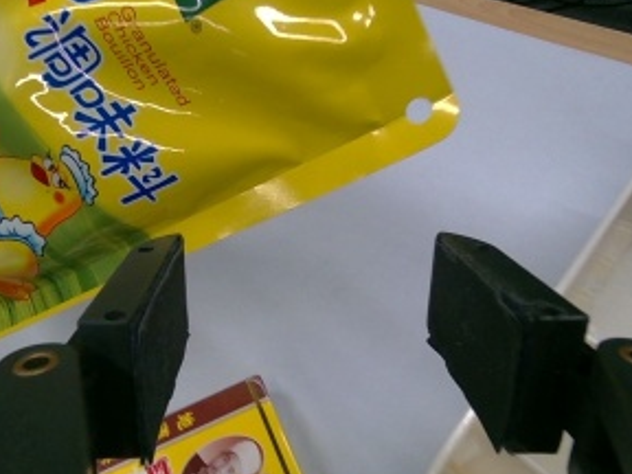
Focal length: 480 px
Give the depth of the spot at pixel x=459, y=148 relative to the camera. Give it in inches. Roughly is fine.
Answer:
Around 12 in
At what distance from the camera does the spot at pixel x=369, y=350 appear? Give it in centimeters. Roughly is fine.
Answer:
Around 23 cm
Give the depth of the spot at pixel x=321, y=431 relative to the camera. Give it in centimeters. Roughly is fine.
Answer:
Around 21 cm
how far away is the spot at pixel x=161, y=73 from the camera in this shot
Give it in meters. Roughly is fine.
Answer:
Around 0.14 m
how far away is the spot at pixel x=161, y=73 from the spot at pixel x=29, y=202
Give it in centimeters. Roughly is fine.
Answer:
Around 6 cm
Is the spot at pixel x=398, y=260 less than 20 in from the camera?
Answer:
Yes
